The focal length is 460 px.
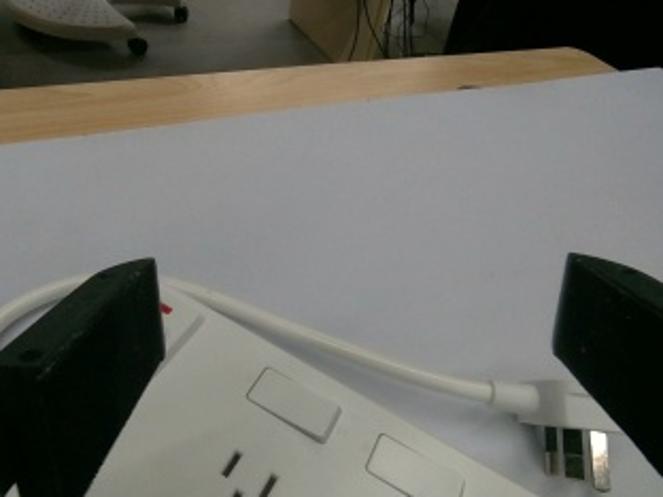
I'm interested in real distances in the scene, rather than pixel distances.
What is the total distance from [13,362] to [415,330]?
0.582 ft

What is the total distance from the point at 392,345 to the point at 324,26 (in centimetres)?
176.6

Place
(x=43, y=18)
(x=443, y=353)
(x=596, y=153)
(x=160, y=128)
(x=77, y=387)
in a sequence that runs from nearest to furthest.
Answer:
1. (x=77, y=387)
2. (x=443, y=353)
3. (x=160, y=128)
4. (x=596, y=153)
5. (x=43, y=18)

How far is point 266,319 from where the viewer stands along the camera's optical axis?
0.191m

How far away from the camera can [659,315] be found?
75 millimetres

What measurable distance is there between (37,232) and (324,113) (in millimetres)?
201

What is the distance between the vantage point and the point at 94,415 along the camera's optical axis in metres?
0.071

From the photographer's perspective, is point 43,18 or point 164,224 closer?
point 164,224

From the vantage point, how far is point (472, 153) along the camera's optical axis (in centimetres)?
33.3

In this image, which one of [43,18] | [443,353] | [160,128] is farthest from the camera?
[43,18]

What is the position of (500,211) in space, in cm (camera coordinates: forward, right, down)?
(29.2, 10.5, -2.3)

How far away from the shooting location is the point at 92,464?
71 millimetres

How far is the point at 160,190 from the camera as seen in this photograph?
245 mm

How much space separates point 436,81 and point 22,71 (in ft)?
4.768

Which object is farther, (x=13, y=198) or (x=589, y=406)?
(x=13, y=198)

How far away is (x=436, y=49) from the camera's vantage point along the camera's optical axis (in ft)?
6.011

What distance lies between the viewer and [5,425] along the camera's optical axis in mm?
60

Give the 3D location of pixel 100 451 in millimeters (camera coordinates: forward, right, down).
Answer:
(73, -38, 33)

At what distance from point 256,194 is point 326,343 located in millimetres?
108

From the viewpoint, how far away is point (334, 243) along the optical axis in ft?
0.800

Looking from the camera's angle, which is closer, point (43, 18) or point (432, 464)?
point (432, 464)

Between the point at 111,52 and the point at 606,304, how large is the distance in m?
1.799

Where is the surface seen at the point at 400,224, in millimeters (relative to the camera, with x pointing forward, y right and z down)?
(265, 39, -14)
